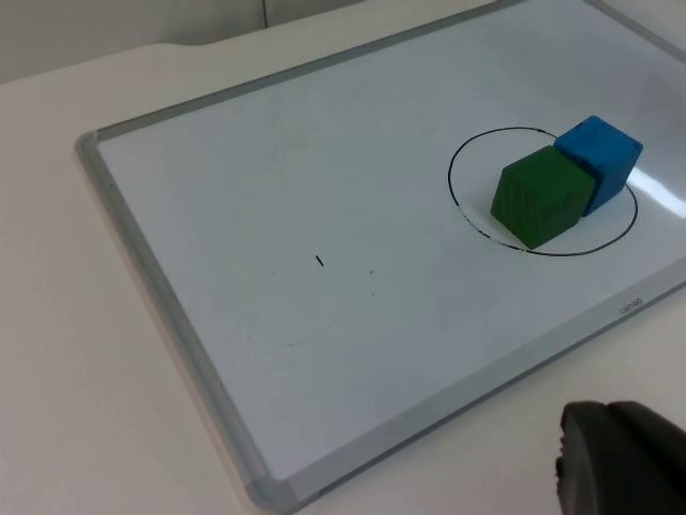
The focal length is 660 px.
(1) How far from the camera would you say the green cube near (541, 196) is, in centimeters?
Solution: ~47.8 cm.
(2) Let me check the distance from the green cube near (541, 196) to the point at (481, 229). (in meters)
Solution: ~0.061 m.
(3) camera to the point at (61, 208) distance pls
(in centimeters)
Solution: ~54.4 cm.
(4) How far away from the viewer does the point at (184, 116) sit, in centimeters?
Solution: ~62.0 cm.
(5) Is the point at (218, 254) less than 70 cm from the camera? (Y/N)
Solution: Y.
